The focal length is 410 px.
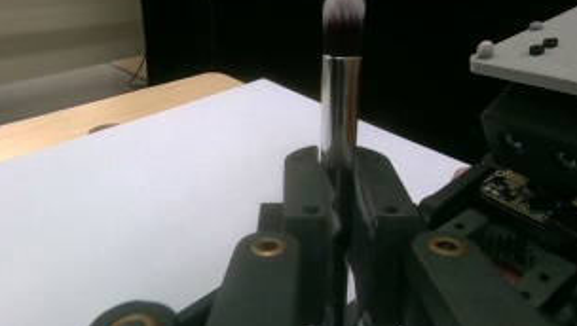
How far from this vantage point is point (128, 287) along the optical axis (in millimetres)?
280

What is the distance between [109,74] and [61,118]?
1716 mm

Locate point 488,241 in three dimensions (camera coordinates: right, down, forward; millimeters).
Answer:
(77, 30, 157)

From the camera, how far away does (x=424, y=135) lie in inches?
41.24

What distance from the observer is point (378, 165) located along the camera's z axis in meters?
0.097

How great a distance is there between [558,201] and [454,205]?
38mm

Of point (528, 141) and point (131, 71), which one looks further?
point (131, 71)

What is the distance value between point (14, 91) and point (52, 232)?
65.29 inches

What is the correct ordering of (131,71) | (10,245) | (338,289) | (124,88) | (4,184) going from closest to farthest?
(338,289) < (10,245) < (4,184) < (124,88) < (131,71)

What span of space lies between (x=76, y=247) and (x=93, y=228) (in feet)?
0.073

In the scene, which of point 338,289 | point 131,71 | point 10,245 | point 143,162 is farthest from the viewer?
point 131,71

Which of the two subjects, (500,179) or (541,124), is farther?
(500,179)

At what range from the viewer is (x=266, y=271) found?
6.5cm

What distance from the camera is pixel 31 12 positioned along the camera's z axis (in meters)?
1.371

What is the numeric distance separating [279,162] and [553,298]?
33.2cm

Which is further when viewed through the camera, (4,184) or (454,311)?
(4,184)

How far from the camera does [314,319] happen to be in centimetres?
8.5

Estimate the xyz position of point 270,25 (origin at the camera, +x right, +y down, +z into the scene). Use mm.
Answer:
(-55, -429, 1277)

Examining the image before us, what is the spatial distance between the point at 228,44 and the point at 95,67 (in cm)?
97.9

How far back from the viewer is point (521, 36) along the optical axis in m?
0.141

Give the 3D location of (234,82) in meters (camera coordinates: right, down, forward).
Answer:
(-0.086, -0.130, 0.662)

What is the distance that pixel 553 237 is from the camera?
138 millimetres

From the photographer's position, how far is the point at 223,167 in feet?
1.369
